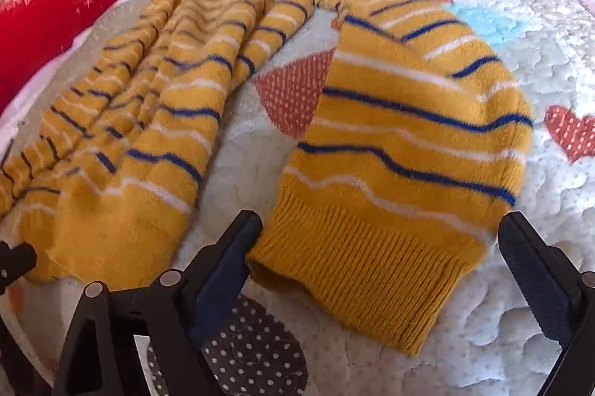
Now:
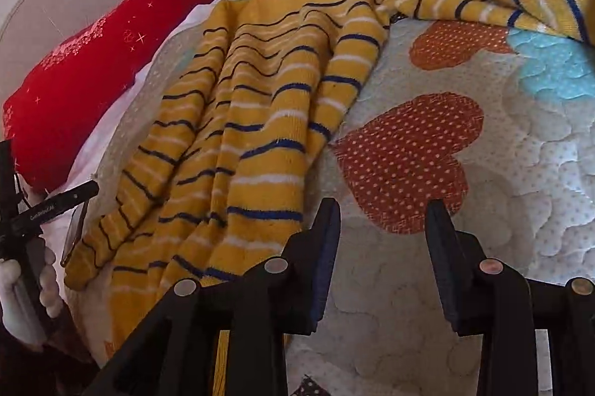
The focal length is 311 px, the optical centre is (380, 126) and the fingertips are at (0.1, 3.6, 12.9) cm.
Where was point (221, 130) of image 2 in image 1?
[157, 66]
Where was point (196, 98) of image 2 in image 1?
[137, 46]
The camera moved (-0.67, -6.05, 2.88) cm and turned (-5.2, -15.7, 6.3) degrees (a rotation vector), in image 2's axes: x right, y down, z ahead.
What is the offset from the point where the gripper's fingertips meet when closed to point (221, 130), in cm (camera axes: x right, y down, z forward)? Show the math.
Same point in image 1: (157, 66)
Lens distortion: too large to triangulate
Estimated depth ≈ 23.7 cm
Right of the camera ≈ -13.4 cm
Down from the camera ≈ 0.3 cm
Offset = (right, down, depth) − fingertips = (-13.4, 0.3, 23.7) − (0.1, 3.6, 12.9) = (-13.5, -3.3, 10.8) cm
Between the fingers? no
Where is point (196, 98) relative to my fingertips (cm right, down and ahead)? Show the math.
Same point in image 1: (137, 46)
Lens distortion: too large to triangulate
Estimated depth ≈ 29.5 cm
Right of the camera ≈ -20.1 cm
Down from the camera ≈ -3.0 cm
Offset = (right, down, depth) − fingertips = (-20.1, -3.0, 29.5) − (0.1, 3.6, 12.9) = (-20.2, -6.6, 16.6) cm
Between the fingers? no
